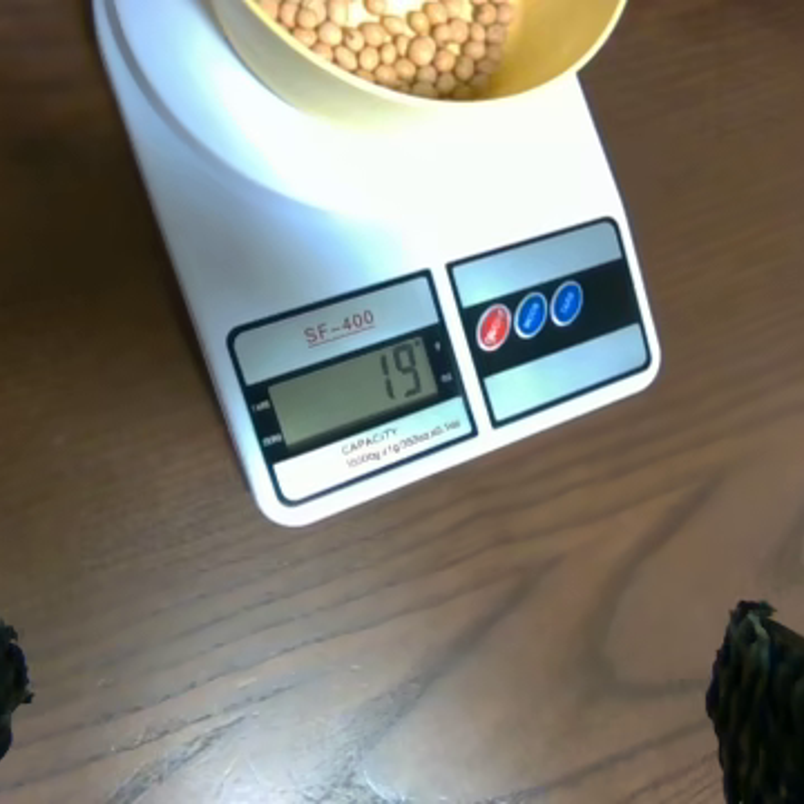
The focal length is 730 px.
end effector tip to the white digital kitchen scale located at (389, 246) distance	6.0 inches.
